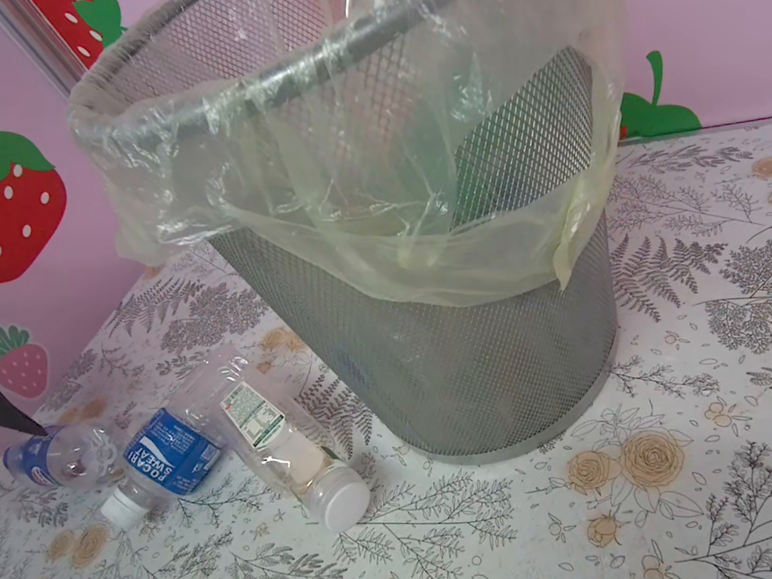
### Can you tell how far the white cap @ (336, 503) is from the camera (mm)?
Roughly 364 mm from the viewpoint.

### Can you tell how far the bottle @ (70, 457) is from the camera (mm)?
Roughly 497 mm from the viewpoint.

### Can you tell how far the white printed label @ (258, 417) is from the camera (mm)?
Roughly 415 mm from the viewpoint.

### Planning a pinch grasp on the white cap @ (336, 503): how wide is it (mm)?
Best guess: 42 mm.

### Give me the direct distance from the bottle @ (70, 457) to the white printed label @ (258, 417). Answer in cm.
I get 22.9 cm.

